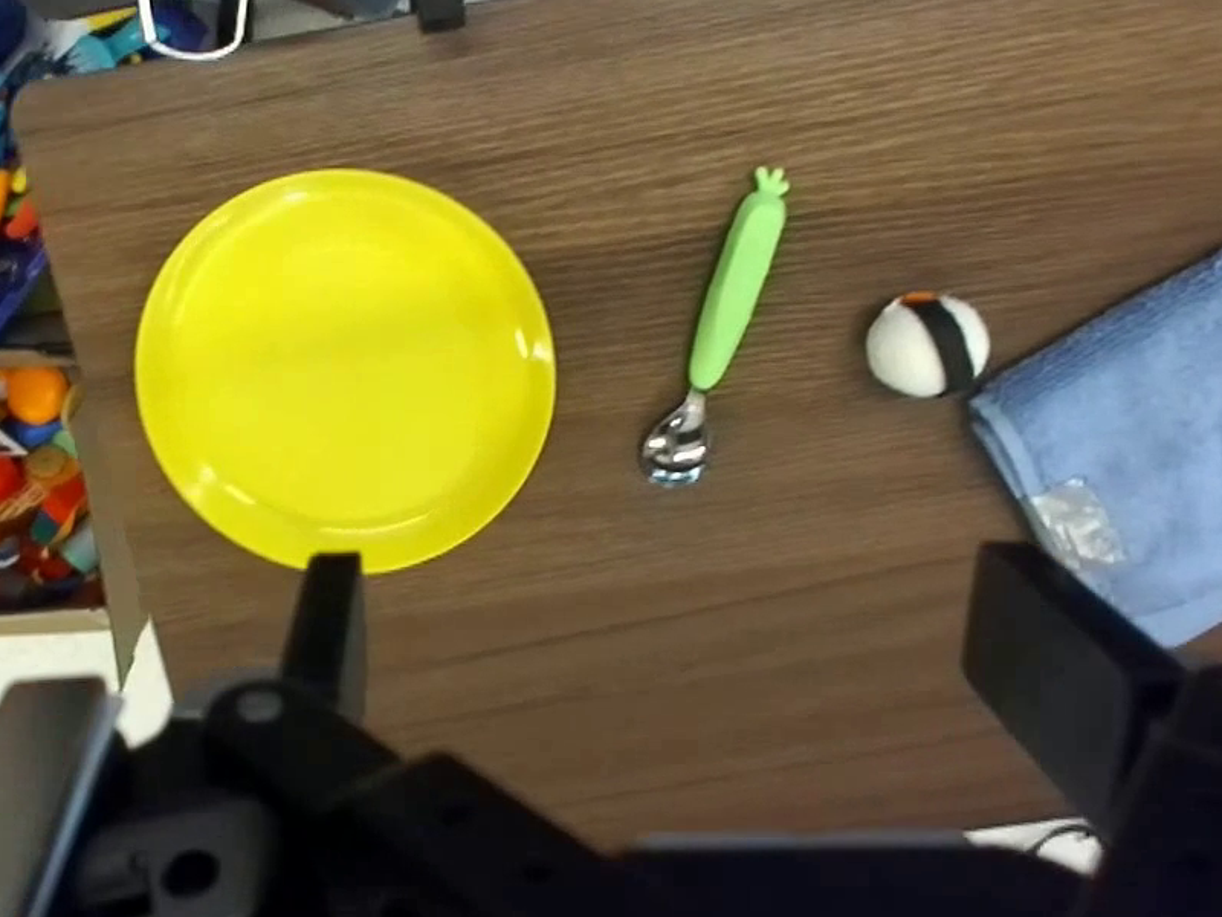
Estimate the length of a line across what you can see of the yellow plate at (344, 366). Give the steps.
True size: about 18.8 cm
Edge pixels: (135, 371), (555, 371)
Size in pixels = 555 - 135 = 420 px
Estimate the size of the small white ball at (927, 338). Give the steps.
True size: about 4.6 cm
Edge pixels: (927, 292), (927, 398)
Size in pixels = 398 - 292 = 106 px
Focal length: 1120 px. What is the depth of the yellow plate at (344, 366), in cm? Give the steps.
Depth = focal length * true size / size in pixels = 1120 * 18.8 / 420 = 50.1 cm
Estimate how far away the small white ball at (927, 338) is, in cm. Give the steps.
Depth = focal length * true size / size in pixels = 1120 * 4.6 / 106 = 48.6 cm
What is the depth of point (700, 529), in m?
0.54
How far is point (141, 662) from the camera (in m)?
1.42
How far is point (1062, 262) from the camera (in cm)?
49.2
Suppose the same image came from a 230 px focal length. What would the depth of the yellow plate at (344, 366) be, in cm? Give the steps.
Depth = focal length * true size / size in pixels = 230 * 18.8 / 420 = 10.3 cm
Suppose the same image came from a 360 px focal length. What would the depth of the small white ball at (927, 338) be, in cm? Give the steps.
Depth = focal length * true size / size in pixels = 360 * 4.6 / 106 = 15.6 cm
